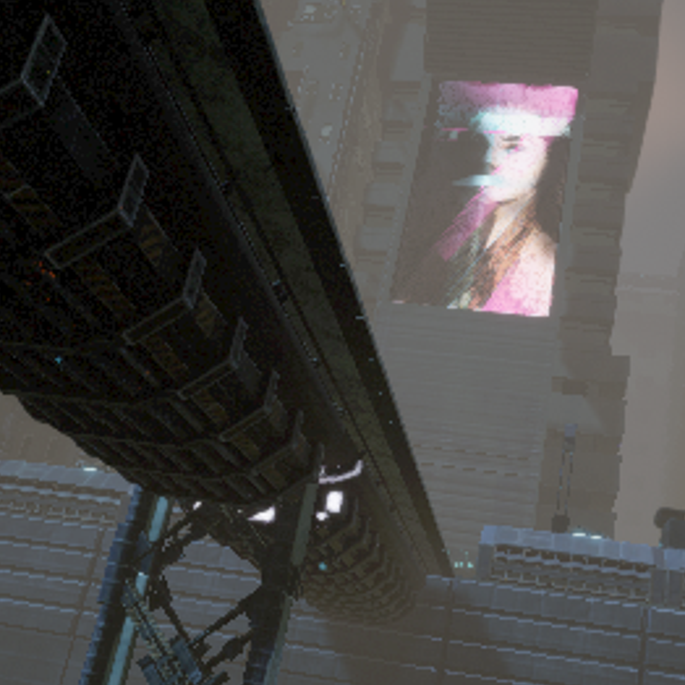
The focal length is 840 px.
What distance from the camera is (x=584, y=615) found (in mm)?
24269

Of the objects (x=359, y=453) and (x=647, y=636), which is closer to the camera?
(x=359, y=453)

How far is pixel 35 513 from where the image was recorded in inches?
1187

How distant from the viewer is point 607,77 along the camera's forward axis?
50.8 meters

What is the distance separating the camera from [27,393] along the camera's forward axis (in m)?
9.44

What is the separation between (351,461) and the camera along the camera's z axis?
15324mm

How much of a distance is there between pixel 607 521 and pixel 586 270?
1416cm

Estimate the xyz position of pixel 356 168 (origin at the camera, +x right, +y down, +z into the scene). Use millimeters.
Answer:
(1402, -11919, 61320)

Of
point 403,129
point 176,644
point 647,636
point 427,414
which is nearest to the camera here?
point 176,644

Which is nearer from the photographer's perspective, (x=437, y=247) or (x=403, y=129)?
(x=403, y=129)

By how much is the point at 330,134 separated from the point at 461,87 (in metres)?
22.8

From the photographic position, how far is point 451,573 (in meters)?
25.8

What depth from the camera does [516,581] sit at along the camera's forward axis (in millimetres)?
25606

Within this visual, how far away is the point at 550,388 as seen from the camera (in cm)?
3937

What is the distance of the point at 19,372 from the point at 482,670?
1942 cm

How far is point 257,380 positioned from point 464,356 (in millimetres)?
31708

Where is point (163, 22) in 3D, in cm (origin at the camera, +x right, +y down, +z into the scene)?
(-132, -240, 694)

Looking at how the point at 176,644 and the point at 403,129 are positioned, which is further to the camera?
the point at 403,129

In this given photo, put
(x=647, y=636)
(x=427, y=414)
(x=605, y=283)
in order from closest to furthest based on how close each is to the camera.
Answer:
(x=647, y=636), (x=427, y=414), (x=605, y=283)

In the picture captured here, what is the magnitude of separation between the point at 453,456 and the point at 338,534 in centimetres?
2429

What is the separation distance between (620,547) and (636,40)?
3688cm

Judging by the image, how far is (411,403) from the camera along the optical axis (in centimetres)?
4054

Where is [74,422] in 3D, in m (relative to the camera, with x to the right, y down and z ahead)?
(-3.28, 1.07, 10.79)
